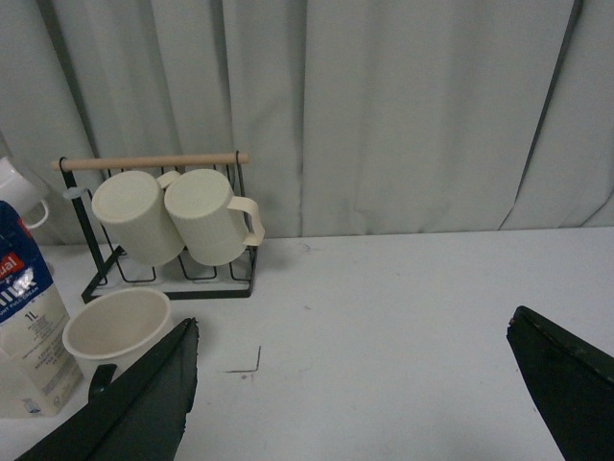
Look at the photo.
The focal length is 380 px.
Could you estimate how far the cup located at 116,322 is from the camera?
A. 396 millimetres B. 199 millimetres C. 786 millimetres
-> A
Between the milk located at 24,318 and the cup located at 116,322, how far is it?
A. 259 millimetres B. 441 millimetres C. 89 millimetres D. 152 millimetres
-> C
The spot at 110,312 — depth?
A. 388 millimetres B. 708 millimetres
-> A
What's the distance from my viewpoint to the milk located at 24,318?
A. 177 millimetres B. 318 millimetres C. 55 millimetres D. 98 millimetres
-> B
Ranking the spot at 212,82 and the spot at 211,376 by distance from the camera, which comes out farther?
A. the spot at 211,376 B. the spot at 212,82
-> B
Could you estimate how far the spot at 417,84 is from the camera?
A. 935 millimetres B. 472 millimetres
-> B
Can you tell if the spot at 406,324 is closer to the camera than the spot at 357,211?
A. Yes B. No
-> A
